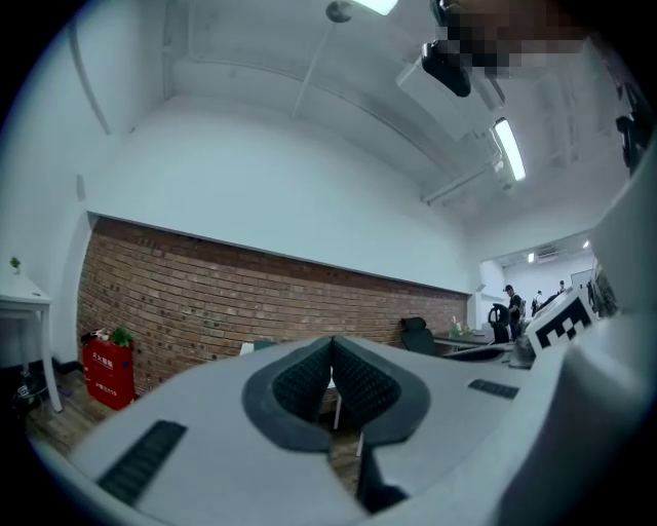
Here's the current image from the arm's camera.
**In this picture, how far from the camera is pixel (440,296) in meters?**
2.04 metres

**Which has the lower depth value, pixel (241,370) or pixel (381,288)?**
pixel (241,370)

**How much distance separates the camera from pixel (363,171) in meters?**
1.66 metres

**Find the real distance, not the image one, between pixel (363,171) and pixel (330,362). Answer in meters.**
1.98 metres

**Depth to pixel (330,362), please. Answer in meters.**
0.10 metres

